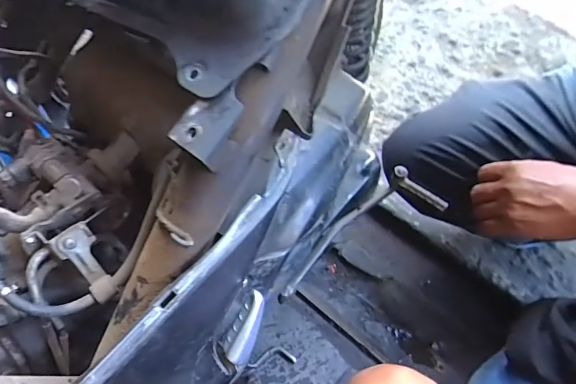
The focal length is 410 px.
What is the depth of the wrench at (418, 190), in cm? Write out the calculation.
Edge pixels: (393, 168), (445, 210)
Actual size across the line of sight ~ 8.8 cm
Size in the image = sqrt((445 - 393)**2 + (210 - 168)**2) = 67 px
Distance from the camera = focal length * actual size / size in the image = 410 * 8.8 / 67 = 53.9 cm
